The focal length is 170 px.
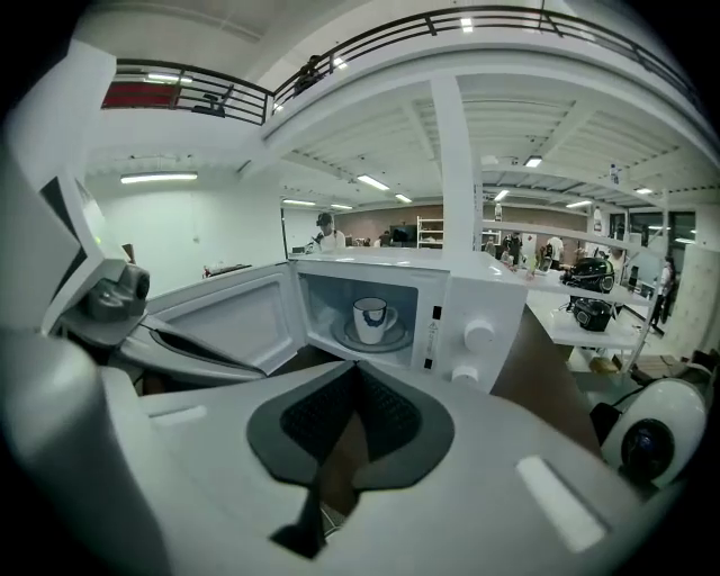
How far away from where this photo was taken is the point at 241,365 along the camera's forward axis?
0.11 metres

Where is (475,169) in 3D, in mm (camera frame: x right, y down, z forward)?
(781, -771, 892)

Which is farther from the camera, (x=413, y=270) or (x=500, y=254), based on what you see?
(x=500, y=254)

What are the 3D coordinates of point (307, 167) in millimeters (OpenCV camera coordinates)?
(-913, -2039, 2580)

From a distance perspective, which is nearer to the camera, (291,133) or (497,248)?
(497,248)

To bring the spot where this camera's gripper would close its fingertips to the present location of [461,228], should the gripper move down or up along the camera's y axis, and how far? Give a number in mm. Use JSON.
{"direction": "up", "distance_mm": 415}

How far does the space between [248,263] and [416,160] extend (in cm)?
392.0

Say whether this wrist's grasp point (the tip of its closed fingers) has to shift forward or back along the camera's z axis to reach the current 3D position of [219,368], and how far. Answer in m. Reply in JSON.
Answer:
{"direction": "back", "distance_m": 0.025}

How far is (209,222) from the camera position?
91.84 inches

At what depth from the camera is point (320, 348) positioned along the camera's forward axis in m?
0.41

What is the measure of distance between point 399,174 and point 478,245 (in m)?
3.46

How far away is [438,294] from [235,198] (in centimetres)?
385.2

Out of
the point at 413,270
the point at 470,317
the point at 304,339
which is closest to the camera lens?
the point at 470,317

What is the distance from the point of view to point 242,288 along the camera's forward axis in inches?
10.58

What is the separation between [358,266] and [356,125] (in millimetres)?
2483

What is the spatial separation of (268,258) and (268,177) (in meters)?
1.81

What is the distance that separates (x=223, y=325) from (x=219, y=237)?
3381 mm

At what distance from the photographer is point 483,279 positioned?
0.17 meters

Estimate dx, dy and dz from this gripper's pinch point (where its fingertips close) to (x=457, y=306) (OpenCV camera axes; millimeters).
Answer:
(127, -24, 85)

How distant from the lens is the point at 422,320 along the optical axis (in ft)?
0.82

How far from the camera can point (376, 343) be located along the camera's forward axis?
378 millimetres

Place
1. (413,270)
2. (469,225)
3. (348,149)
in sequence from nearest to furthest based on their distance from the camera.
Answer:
1. (413,270)
2. (469,225)
3. (348,149)

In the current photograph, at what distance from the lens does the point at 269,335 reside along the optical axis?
0.34 m

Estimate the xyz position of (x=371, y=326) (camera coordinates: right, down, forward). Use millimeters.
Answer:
(25, 91, 347)

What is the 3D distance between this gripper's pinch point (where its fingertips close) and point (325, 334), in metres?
0.34

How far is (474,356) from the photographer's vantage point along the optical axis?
18.8 cm

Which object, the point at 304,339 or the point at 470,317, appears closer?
the point at 470,317
